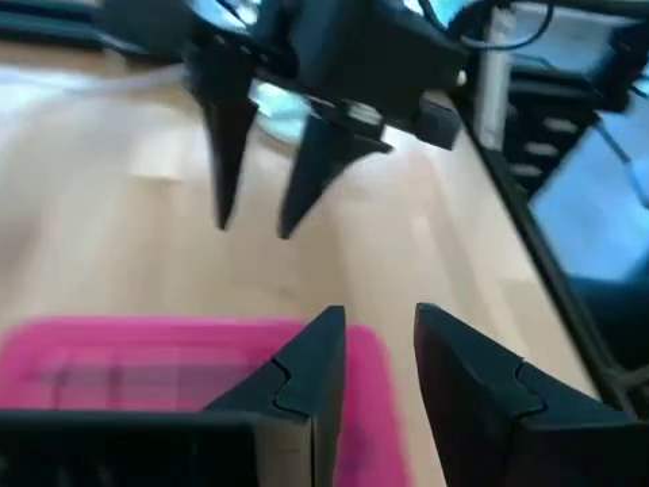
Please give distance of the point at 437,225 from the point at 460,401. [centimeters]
approx. 36.3 cm
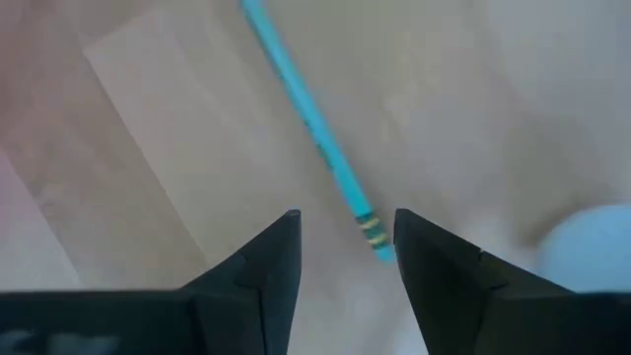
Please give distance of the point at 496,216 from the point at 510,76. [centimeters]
approx. 5.7 cm
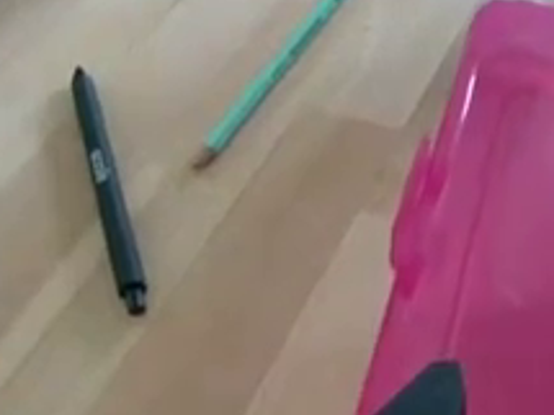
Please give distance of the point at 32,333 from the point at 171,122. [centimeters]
approx. 11.5 cm
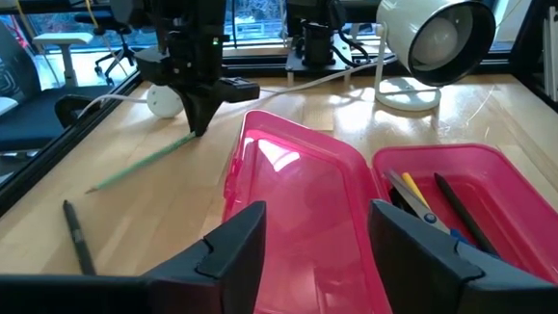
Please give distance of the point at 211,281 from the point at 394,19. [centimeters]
approx. 47.2 cm
